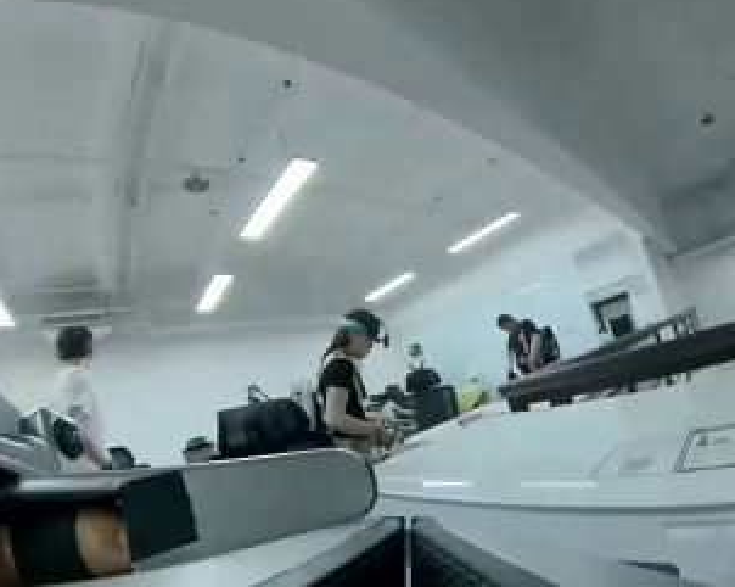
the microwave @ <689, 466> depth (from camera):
0.12 meters.
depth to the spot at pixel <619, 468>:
0.16 meters.
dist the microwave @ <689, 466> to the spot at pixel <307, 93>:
3.25 meters.
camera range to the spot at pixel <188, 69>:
2.33 meters.
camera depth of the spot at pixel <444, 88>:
1.38 meters.
